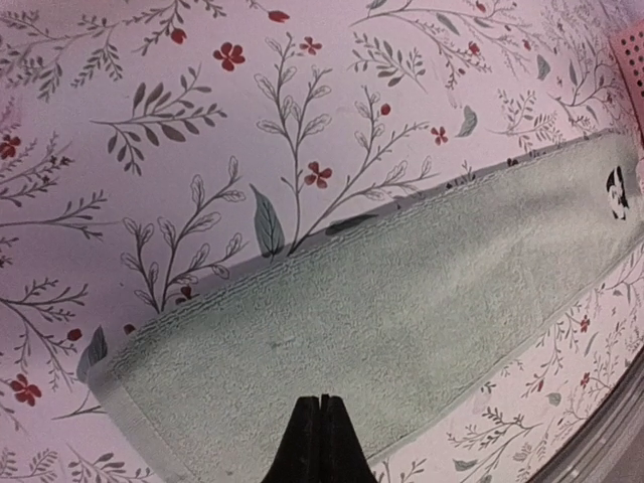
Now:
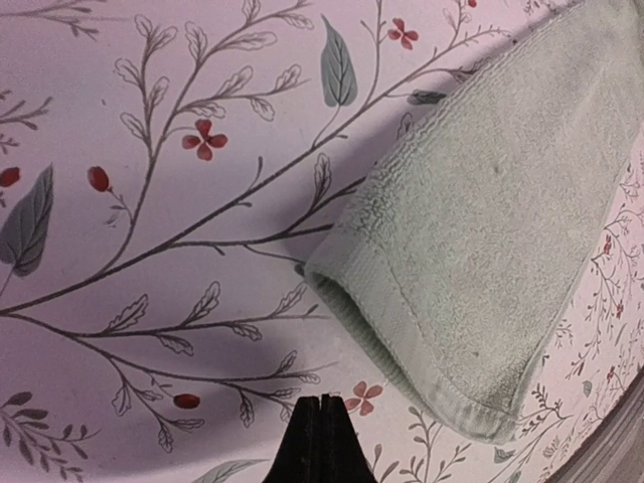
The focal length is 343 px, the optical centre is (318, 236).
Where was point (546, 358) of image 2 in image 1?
[493, 387]
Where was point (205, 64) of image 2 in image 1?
[178, 248]
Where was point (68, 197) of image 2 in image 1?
[116, 343]
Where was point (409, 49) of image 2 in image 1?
[324, 188]
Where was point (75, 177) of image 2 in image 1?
[117, 331]
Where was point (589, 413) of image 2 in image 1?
[565, 417]
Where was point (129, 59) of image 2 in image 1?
[129, 252]
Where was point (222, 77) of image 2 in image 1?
[191, 255]
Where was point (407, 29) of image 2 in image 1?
[321, 169]
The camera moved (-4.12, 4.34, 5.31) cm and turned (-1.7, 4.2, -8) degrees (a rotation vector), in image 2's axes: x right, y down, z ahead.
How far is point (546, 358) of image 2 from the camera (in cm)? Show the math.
Match in image 1: (493, 387)
Lens distortion: too large to triangulate
Depth by eye ≈ 16.1 cm
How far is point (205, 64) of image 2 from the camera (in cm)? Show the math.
Match in image 1: (178, 248)
Lens distortion: too large to triangulate
Depth by eye ≈ 9.1 cm
